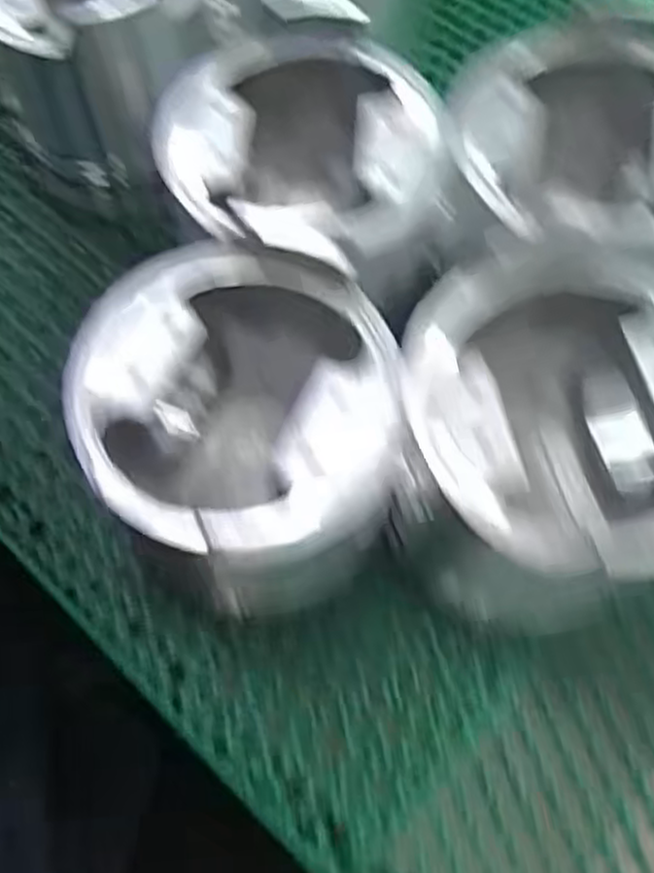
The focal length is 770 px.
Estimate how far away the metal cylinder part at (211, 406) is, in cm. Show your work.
Endpoints: (233, 244), (233, 618)
Real size ≈ 13.0 cm
Size in pixels = 618 - 244 = 374 px
Depth = focal length × real size / size in pixels = 770 × 13.0 / 374 = 26.8 cm
